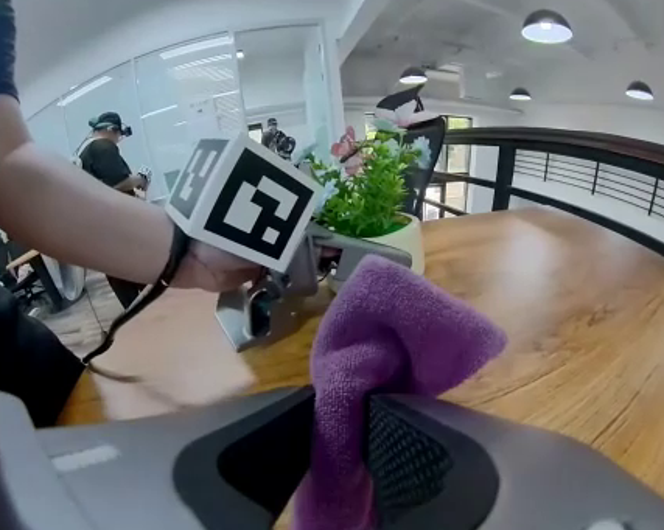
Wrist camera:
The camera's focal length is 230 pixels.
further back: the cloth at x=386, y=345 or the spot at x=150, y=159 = spot at x=150, y=159
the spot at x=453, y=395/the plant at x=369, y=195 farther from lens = plant at x=369, y=195
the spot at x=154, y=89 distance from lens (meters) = 1.816
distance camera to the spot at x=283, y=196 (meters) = 0.140
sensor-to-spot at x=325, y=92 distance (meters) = 2.261
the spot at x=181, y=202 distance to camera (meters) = 0.131
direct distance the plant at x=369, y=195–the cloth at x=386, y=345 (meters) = 0.162
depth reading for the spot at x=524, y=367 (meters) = 0.148
